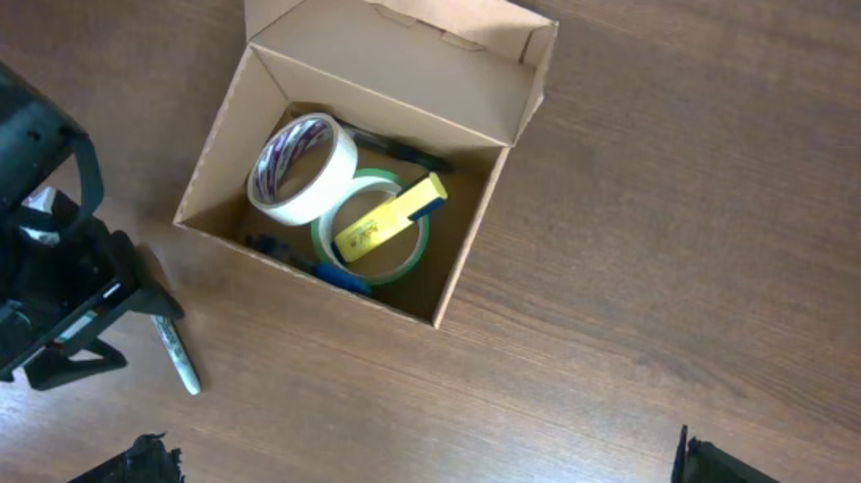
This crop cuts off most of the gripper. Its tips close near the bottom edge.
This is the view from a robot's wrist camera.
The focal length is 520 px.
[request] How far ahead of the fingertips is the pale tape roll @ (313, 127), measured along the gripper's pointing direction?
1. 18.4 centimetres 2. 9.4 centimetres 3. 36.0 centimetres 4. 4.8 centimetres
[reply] 3
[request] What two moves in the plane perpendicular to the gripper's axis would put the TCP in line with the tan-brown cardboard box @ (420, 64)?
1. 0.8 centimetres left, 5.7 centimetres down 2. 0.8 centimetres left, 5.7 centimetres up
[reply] 2
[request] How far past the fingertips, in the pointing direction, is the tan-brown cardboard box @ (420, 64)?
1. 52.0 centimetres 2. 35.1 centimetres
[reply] 2
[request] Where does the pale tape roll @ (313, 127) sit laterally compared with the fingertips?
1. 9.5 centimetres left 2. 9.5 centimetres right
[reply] 1
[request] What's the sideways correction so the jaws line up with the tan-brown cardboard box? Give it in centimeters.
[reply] 0.8 centimetres left.
